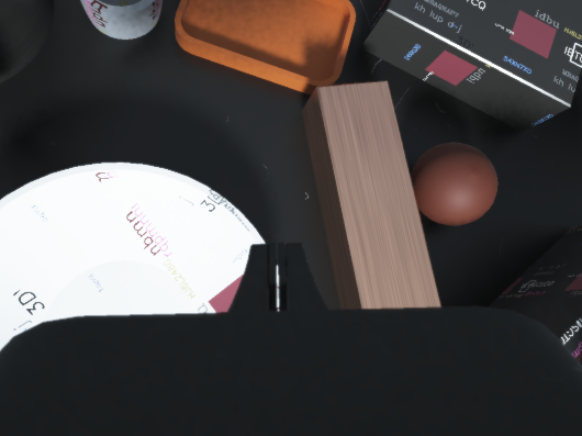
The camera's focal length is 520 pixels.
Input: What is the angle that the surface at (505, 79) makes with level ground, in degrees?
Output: 88 deg
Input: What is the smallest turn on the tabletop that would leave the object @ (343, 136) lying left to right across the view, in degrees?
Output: 80 deg
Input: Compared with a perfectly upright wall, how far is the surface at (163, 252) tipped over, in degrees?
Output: 52 deg
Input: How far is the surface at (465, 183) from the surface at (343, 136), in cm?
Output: 5.8 cm
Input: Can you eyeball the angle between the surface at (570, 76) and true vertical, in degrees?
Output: 90 deg
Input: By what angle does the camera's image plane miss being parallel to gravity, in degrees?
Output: 74 deg
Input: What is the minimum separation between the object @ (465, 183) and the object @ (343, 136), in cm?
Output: 0.6 cm
